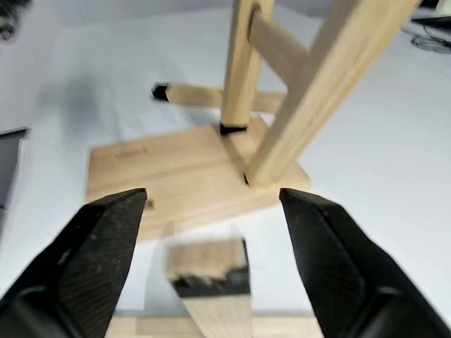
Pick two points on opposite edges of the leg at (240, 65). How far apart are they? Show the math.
Actual size ≈ 3.4 cm
Edges: (227, 63), (259, 69)
Size in the image = √((259 − 227)² + (69 − 63)²) = 33 px
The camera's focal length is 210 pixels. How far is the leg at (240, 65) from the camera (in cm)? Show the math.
Distance = focal length × actual size ÷ size in the image = 210 × 3.4 ÷ 33 = 21.6 cm
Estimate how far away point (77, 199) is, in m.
0.252
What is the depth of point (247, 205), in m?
0.221
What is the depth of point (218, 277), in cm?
8.2
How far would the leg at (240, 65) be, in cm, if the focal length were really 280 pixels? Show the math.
Distance = focal length × actual size ÷ size in the image = 280 × 3.4 ÷ 33 = 28.8 cm
